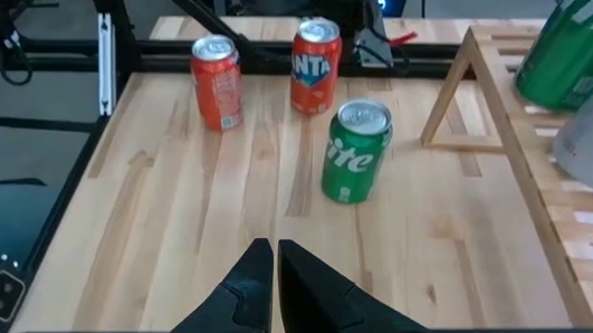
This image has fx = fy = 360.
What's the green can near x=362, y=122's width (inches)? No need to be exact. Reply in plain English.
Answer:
A grasp on the green can near x=362, y=122 requires a jaw opening of about 2 in.
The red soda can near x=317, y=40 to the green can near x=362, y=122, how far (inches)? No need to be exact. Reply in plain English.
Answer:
The red soda can near x=317, y=40 and the green can near x=362, y=122 are 6 in apart.
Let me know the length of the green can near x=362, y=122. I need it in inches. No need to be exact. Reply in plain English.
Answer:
Judging from the image, the green can near x=362, y=122 is about 5 in long.
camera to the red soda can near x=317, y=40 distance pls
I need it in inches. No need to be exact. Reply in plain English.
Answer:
The red soda can near x=317, y=40 is at a depth of 18 in.
